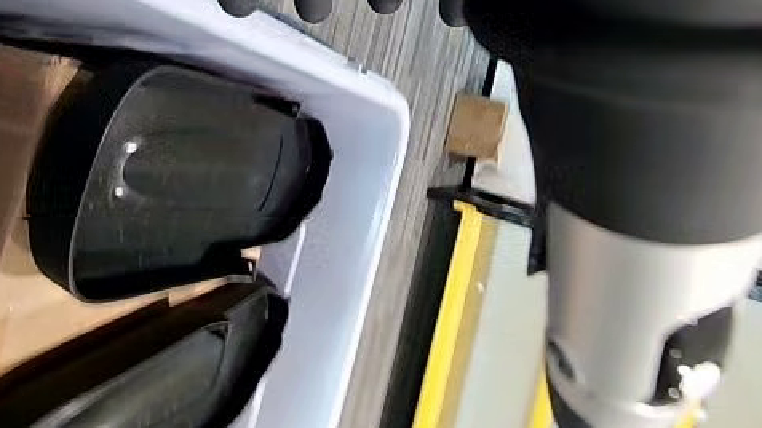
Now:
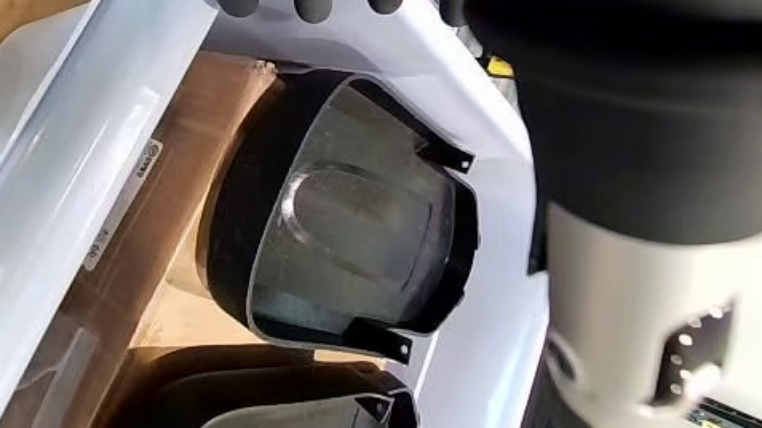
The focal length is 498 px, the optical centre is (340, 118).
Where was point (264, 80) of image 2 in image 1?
[64, 75]
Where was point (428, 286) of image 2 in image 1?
[288, 198]
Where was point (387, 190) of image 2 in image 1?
[228, 139]
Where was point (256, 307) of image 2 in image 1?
[101, 270]
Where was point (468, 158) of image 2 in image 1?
[295, 103]
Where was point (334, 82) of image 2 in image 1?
[133, 71]
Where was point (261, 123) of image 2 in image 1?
[65, 121]
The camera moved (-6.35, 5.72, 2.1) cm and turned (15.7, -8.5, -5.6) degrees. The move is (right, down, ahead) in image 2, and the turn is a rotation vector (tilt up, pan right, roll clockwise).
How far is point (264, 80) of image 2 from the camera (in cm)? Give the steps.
Same point in image 1: (64, 75)
Lens distortion: small
With the camera's turn undone = (64, 75) rotated by (-15.7, 8.5, 5.6) degrees = (151, 189)
Parallax in x = 151 - 264 = -113 px
Pixels from centre = 151 - 340 = -189 px
Depth = (focal length * move right - pixels from centre * move ahead) / parallax = (498 * (-6.35) - (-189) * 2.1) / (-113) = (-3162.3 - (-396.9)) / (-113) = -2765.4 / (-113) = 24.5 cm
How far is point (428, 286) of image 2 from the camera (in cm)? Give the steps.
Same point in image 1: (288, 198)
Lens distortion: small
With the camera's turn undone = (288, 198) rotated by (-15.7, 8.5, 5.6) degrees = (346, 345)
Parallax in x = 346 - 428 = -82 px
Pixels from centre = 346 - 340 = 6 px
Depth = (focal length * move right - pixels from centre * move ahead) / parallax = (498 * (-6.35) - 6 * 2.1) / (-82) = (-3162.3 - 12.6) / (-82) = -3174.9 / (-82) = 38.7 cm
